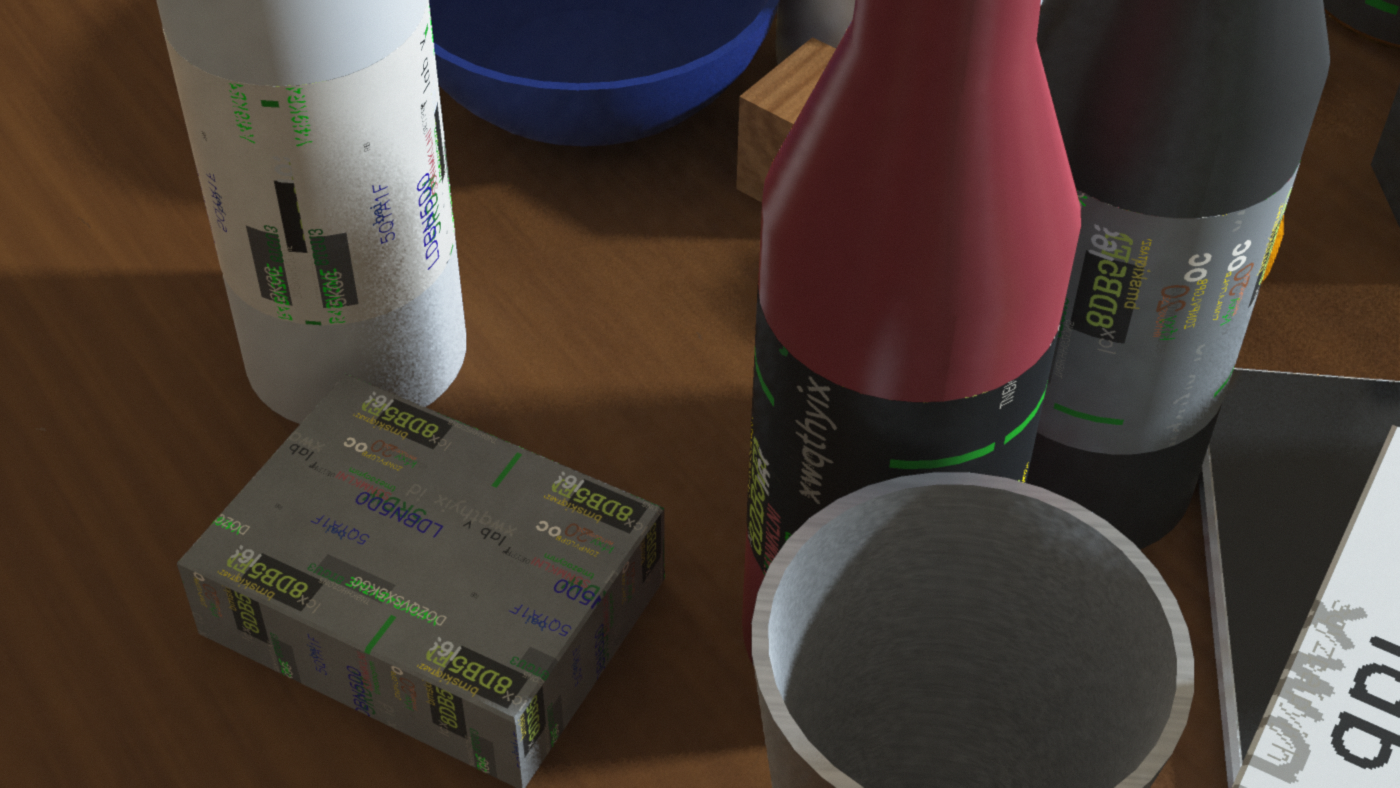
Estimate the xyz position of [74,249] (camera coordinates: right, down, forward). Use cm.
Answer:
(-17.9, -4.1, 55.0)

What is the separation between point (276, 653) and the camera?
17.61 inches

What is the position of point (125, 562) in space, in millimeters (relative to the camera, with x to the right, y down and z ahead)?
(-142, 42, 476)

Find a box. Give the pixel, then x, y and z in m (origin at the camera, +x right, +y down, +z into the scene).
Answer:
(428,576), at (-0.062, 0.042, 0.438)

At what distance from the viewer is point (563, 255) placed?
55.1 cm

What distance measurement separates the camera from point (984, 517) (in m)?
0.37

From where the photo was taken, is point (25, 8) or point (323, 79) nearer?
point (323, 79)

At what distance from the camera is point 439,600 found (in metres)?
0.43

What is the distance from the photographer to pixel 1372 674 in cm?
26.1

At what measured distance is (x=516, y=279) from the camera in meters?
0.54

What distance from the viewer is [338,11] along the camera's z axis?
41.0cm

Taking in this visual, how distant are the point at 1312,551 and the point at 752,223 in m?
0.18

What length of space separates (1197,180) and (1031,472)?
10.2 cm

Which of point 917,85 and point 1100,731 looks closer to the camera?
point 917,85

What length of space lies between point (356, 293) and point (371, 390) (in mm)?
25

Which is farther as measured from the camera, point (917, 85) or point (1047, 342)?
point (1047, 342)

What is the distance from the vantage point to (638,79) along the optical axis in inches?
20.91

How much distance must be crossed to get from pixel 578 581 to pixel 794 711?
7.7 cm
